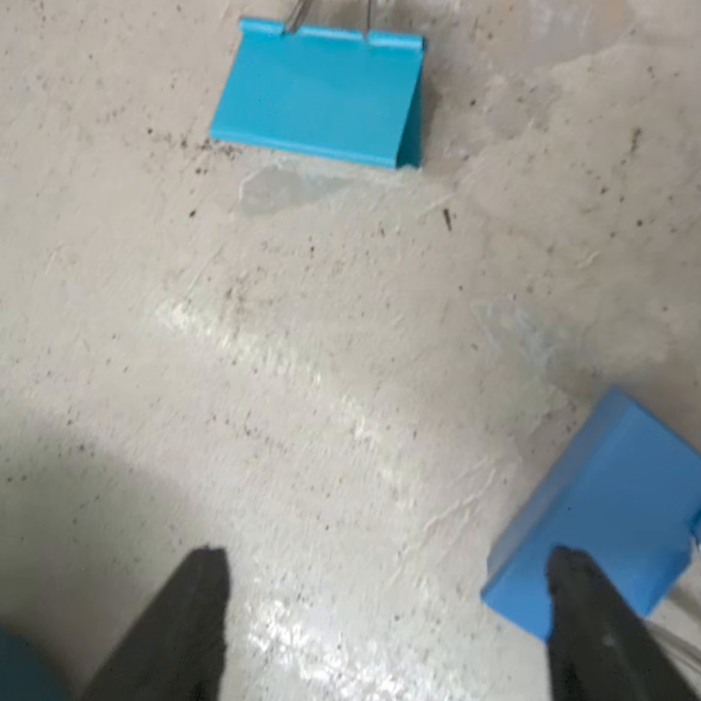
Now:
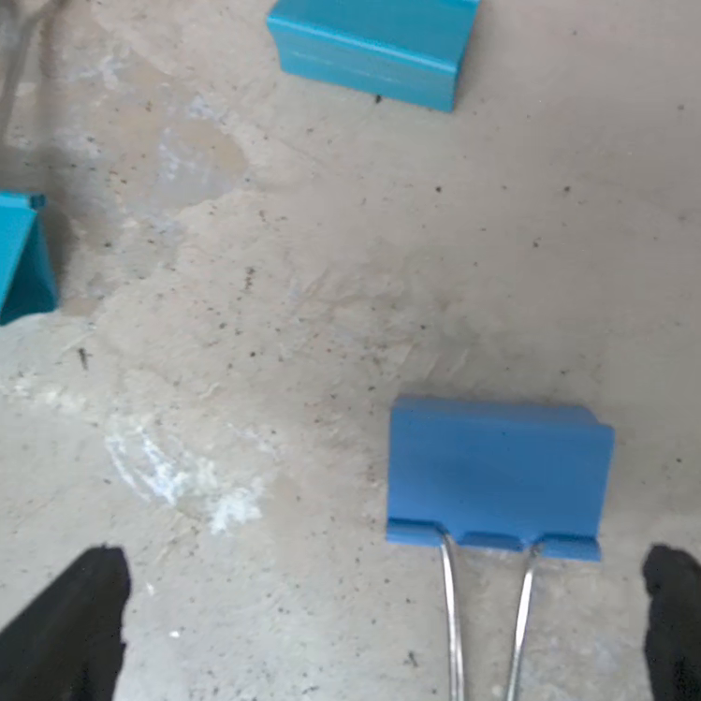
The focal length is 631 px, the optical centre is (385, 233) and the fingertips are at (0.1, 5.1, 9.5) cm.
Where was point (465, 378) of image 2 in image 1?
out of view
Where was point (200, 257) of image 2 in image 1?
[577, 117]
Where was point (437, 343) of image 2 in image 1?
out of view
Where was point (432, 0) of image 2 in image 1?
out of view
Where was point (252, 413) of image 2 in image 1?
[639, 286]
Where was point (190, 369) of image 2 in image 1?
[566, 235]
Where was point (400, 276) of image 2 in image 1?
out of view
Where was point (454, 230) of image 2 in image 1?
out of view
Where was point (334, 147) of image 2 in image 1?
out of view
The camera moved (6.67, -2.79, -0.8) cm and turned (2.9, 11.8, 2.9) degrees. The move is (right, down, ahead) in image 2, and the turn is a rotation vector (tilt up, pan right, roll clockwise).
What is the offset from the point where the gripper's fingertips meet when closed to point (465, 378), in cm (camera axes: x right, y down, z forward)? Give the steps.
Same point in image 1: out of view, so can't triangulate
Depth by eye ≈ 17.0 cm
Right of the camera ≈ 2.2 cm
Down from the camera ≈ 3.7 cm
From the fingertips = (right, down, depth) − fingertips = (2.2, 3.7, 17.0) − (0.1, 5.1, 9.5) = (2.1, -1.4, 7.5) cm
Between the fingers? no
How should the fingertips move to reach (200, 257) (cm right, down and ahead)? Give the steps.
Same point in image 1: (577, 117)
Lens distortion: small
With the camera's turn undone = (577, 117) rotated by (-2.9, -11.8, -2.9) degrees = (436, 148)
Disparity in x = 436 − 200 = 236 px
Pixels from centre = 436 − 385 = 51 px
Depth = (focal length × move right − pixels from centre × move ahead) ÷ disparity = (631 × 6.67 − 51 × (-0.8)) ÷ 236 = (4208.77 − (-40.8)) ÷ 236 = 4249.57 ÷ 236 = 18.0 cm
Right of the camera = (x − centre x) × depth ÷ focal length = (200 − 385) × 18.0 ÷ 631 = -5.3 cm
Down from the camera = (y − centre y) × depth ÷ focal length = (257 − 233) × 18.0 ÷ 631 = 0.7 cm
From the fingertips = (right, down, depth) − fingertips = (-5.3, 0.7, 18.0) − (0.1, 5.1, 9.5) = (-5.4, -4.4, 8.5) cm
Between the fingers? no
